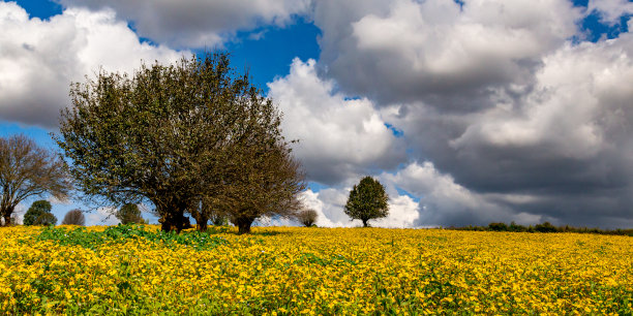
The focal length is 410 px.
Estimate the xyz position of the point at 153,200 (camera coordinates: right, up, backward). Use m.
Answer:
(-9.31, -2.45, -23.34)

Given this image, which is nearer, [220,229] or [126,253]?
[126,253]

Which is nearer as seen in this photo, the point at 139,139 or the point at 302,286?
the point at 302,286

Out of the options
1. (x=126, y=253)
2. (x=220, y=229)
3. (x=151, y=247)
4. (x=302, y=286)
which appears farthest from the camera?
(x=220, y=229)

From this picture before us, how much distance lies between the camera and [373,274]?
34.5ft

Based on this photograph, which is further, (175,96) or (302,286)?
(175,96)

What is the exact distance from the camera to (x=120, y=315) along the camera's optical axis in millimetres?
7598

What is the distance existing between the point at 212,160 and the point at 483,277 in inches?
627

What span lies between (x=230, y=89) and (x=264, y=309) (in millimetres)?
19495

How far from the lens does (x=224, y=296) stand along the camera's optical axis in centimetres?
812

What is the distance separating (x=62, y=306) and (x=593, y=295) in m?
12.3

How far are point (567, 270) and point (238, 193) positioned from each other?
54.6 ft

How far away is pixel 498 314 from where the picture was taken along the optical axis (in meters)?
8.05

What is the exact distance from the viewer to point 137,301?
8.52 m

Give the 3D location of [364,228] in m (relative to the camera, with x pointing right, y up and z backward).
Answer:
(5.25, -7.73, -44.56)

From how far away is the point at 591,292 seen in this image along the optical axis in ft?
35.4

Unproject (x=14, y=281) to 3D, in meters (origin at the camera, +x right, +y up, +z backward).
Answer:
(-6.35, -2.60, -8.60)

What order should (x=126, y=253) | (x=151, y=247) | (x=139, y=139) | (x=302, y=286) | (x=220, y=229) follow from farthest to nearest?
(x=220, y=229)
(x=139, y=139)
(x=151, y=247)
(x=126, y=253)
(x=302, y=286)

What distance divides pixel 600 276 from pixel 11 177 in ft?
174

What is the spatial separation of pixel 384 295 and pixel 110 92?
20660mm

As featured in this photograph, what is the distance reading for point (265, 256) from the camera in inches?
520

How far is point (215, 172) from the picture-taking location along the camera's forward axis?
890 inches

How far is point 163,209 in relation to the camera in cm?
2367
